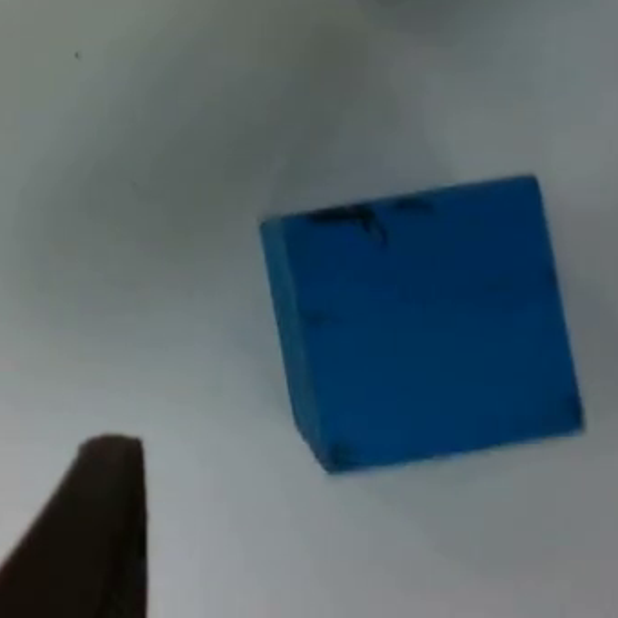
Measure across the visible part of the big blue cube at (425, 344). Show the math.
Real size ~ 4.9 cm
Edge pixels: (399, 196), (445, 455)
Apparent size = sqrt((445 - 399)**2 + (455 - 196)**2) = 263 px
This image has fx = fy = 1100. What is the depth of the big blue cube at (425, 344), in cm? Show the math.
Depth = focal length * real size / apparent size = 1100 * 4.9 / 263 = 20.5 cm
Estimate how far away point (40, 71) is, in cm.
25.6
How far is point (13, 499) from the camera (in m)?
0.251
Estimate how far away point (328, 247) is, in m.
0.208
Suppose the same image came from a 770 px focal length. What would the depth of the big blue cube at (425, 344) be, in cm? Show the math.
Depth = focal length * real size / apparent size = 770 * 4.9 / 263 = 14.3 cm
